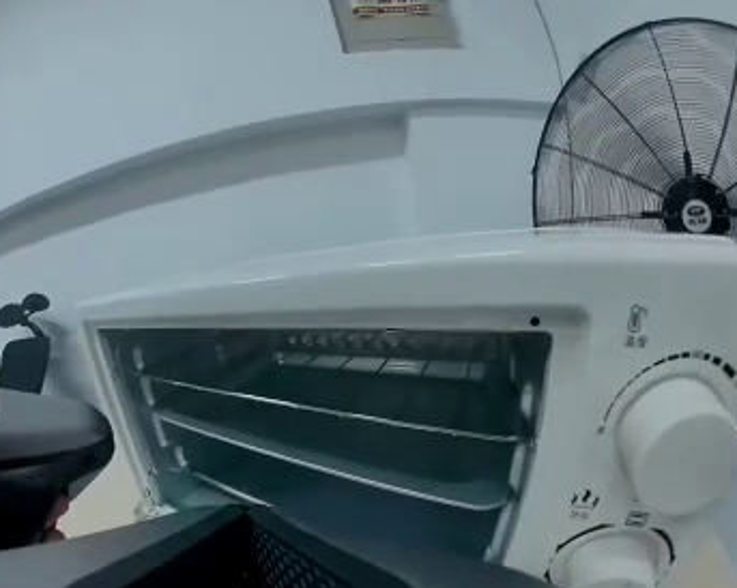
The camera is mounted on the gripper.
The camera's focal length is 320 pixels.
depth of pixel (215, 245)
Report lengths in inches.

about 44.1 inches

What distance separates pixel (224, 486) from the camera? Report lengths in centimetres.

about 28.3 centimetres

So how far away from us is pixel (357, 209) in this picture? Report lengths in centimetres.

about 121.8 centimetres

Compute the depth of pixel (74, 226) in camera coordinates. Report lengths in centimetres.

about 97.1 centimetres

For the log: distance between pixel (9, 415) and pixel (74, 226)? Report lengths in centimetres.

about 140.5 centimetres

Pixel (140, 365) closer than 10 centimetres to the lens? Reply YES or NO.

NO

